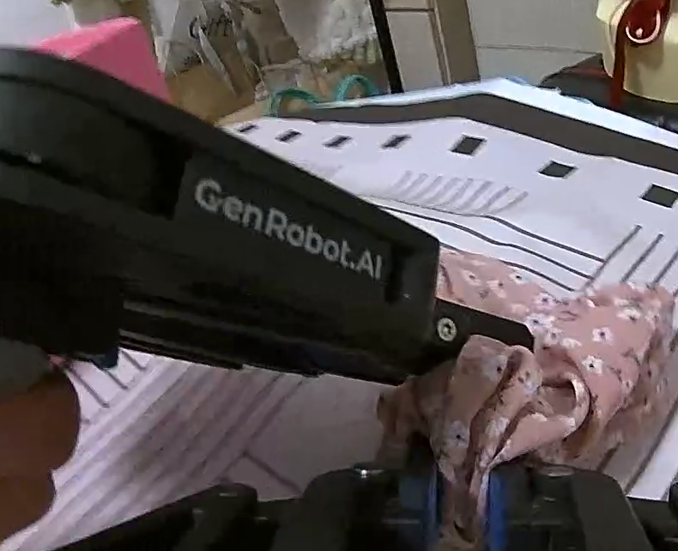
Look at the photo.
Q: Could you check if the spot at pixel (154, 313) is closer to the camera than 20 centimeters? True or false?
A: True
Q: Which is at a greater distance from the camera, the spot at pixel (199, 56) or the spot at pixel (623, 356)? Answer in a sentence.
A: That's the spot at pixel (199, 56).
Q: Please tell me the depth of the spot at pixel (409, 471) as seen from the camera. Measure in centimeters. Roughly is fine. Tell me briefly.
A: Somewhere near 10 centimeters.
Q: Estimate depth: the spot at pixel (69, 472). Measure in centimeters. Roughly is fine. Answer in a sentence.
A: I'd estimate 21 centimeters.
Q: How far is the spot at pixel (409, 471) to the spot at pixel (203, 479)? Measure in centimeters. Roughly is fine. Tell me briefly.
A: approx 11 centimeters
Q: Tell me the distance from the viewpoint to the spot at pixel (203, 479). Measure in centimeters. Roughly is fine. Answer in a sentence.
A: I'd estimate 19 centimeters.
